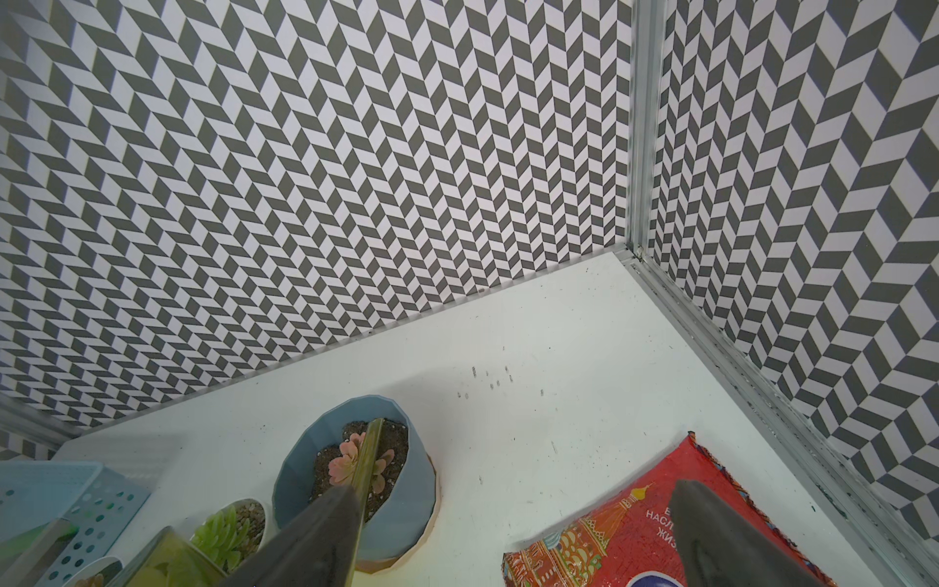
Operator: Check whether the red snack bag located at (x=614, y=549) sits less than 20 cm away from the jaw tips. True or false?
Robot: False.
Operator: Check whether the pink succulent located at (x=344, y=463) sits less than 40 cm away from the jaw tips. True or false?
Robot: True.
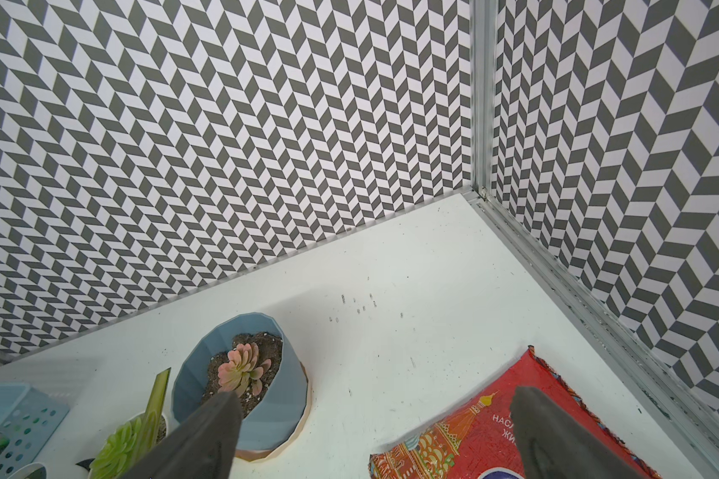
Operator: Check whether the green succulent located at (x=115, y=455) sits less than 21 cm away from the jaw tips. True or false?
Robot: False.
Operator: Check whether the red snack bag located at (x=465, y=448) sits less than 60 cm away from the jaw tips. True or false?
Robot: True.
